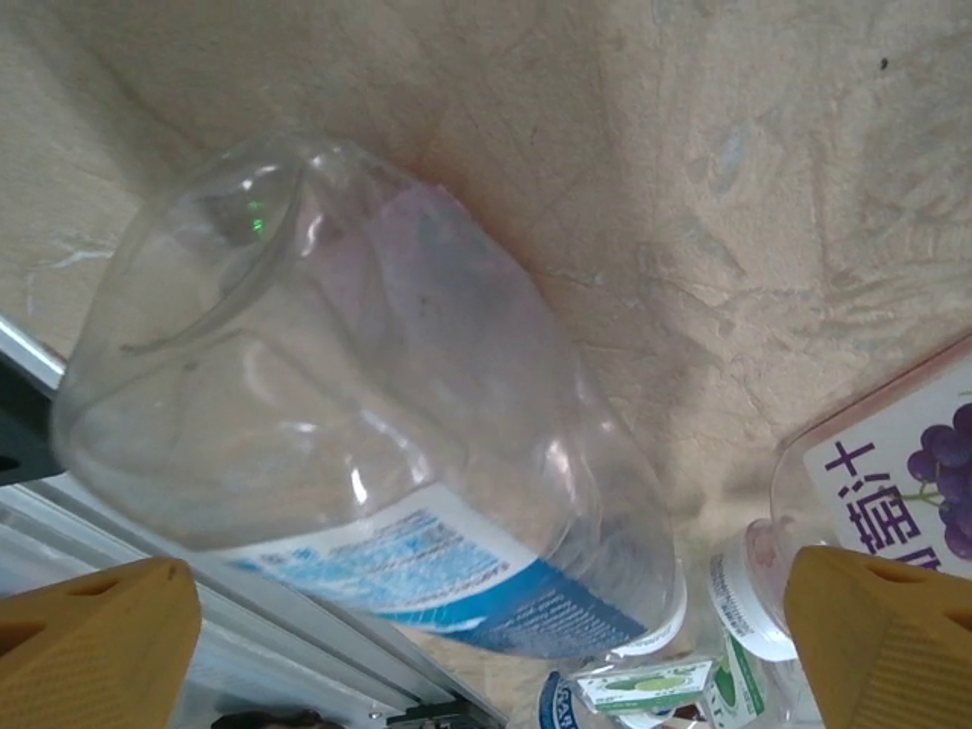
1. How far is the coloured label at (427, 565) from where the picture was taken in centimeters? A rough figure will do.
Depth: 8 cm.
2. In the image seen by the wrist camera, must the arm shift upward or downward to aim at the coloured label at (427, 565)?
Up from the camera's view.
